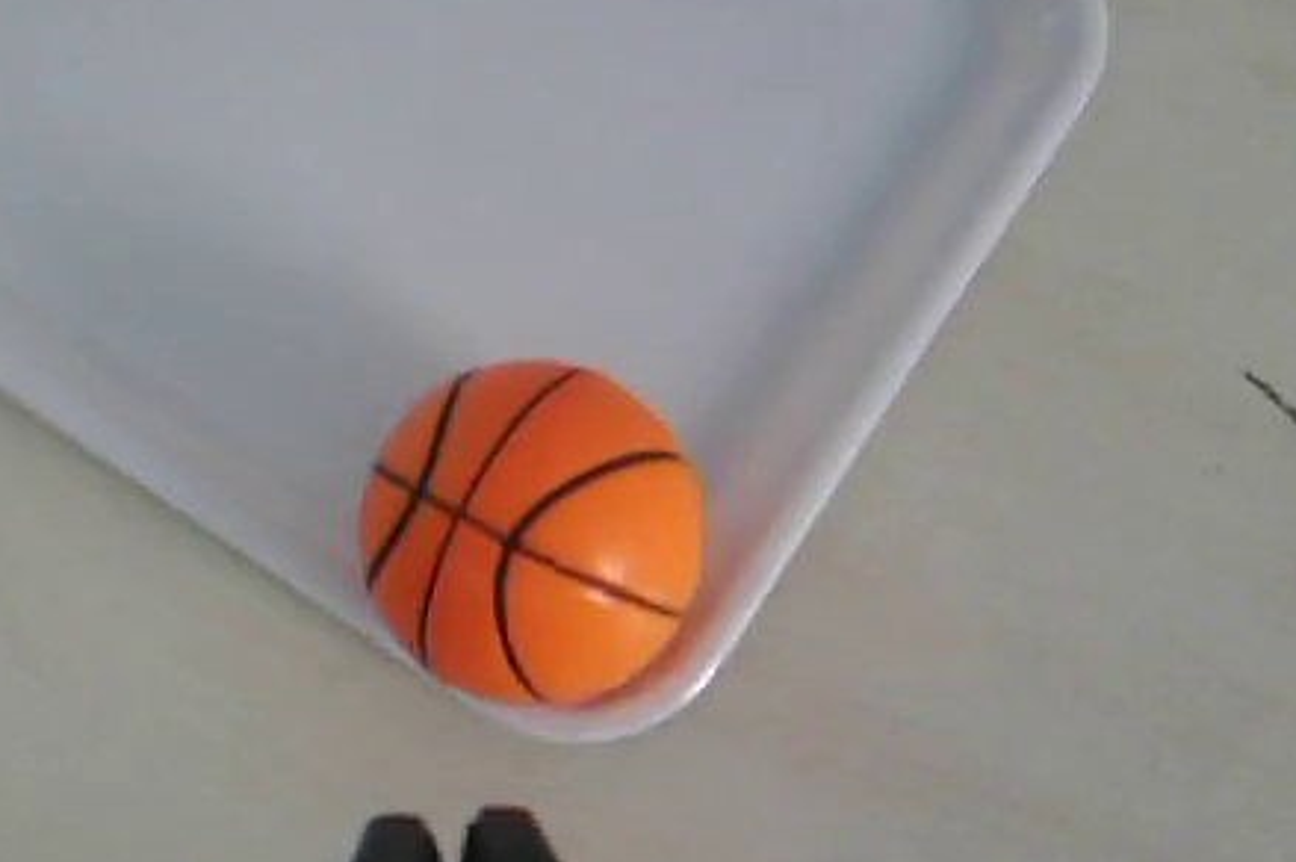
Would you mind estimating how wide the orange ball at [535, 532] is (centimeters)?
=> 5.6 cm or so.
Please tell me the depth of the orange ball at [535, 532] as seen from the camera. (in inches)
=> The orange ball at [535, 532] sits about 8.7 in away.
